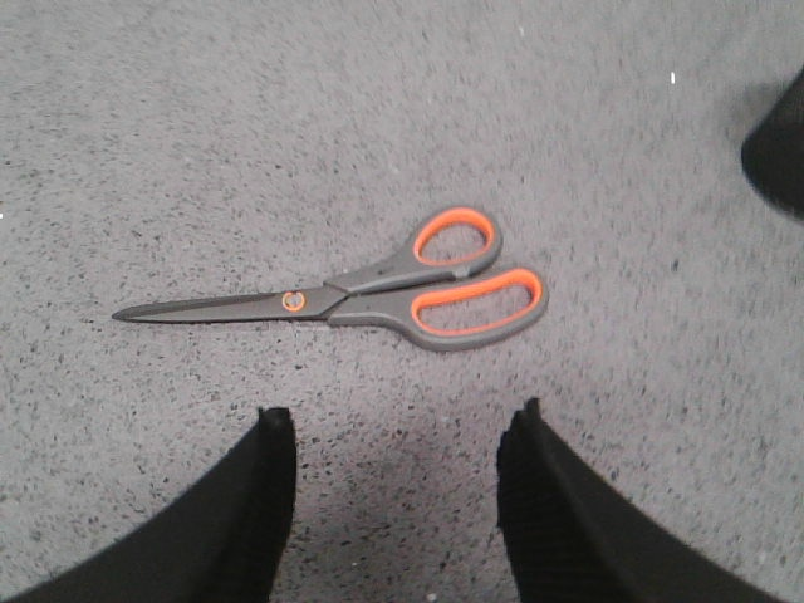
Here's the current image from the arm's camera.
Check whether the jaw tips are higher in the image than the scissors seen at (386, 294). no
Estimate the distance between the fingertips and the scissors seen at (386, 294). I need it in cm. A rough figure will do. approx. 17 cm
